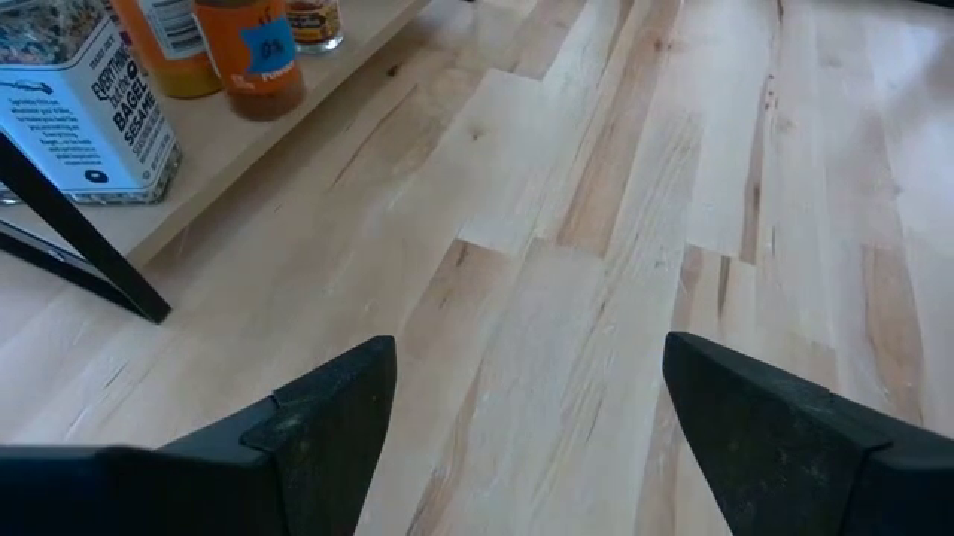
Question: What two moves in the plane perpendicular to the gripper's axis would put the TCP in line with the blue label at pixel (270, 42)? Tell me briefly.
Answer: It's 0.122m left and 0.083m up.

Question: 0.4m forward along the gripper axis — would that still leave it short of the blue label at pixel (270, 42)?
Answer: Nope

